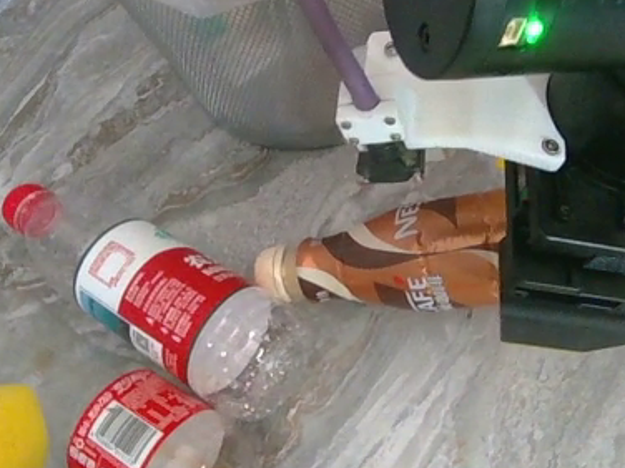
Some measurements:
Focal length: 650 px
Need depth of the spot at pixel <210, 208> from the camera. 44.0 cm
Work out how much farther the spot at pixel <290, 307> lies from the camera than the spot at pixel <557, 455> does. 6.5 cm
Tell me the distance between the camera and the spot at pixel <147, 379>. 33.8 cm
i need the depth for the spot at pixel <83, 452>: 32.0 cm
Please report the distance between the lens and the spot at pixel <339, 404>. 35.7 cm
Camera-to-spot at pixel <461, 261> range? 31.4 cm
